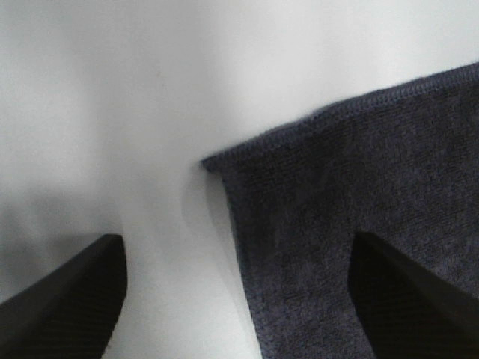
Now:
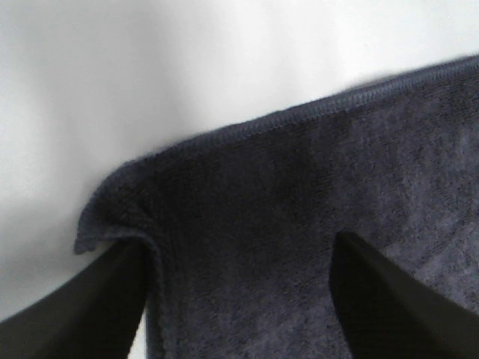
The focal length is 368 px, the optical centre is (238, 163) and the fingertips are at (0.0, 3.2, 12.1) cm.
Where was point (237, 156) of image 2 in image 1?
[384, 120]
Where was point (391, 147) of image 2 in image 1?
out of view
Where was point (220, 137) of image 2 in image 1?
[369, 101]
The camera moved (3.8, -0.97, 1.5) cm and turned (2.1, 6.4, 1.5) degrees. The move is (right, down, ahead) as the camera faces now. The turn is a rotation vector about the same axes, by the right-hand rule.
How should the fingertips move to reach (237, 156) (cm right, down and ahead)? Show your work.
Match in image 1: (384, 120)
Lens distortion: small
With the camera's turn undone = (384, 120) rotated by (-2.1, -6.4, -1.5) degrees = (337, 132)
Shift in x = 337 - 237 = 100 px
Pixels from centre = 337 - 238 = 99 px
Depth = (focal length * move right - pixels from centre * move ahead) / shift = (368 * 3.8 - 99 * 1.5) / 100 = (1398.4 - 148.5) / 100 = 1249.9 / 100 = 12.5 cm
Right of the camera = (x - centre x) * depth / focal length = (237 - 238) * 12.5 / 368 = 0.0 cm
Down from the camera = (y - centre y) * depth / focal length = (156 - 163) * 12.5 / 368 = -0.2 cm
Offset = (right, down, depth) - fingertips = (0.0, -0.2, 12.5) - (0.0, 3.2, 12.1) = (0.0, -3.4, 0.4) cm
Would the fingertips close on that exact spot? no
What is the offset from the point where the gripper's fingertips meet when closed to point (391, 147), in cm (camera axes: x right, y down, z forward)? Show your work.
Match in image 1: out of view, so can't triangulate
Depth: about 15.2 cm
Right of the camera = (x - centre x) * depth / focal length = (391 - 238) * 15.2 / 368 = 6.3 cm
Down from the camera = (y - centre y) * depth / focal length = (147 - 163) * 15.2 / 368 = -0.7 cm
Offset = (right, down, depth) - fingertips = (6.3, -0.7, 15.2) - (0.0, 3.2, 12.1) = (6.3, -3.9, 3.1) cm
Would the fingertips close on that exact spot? no
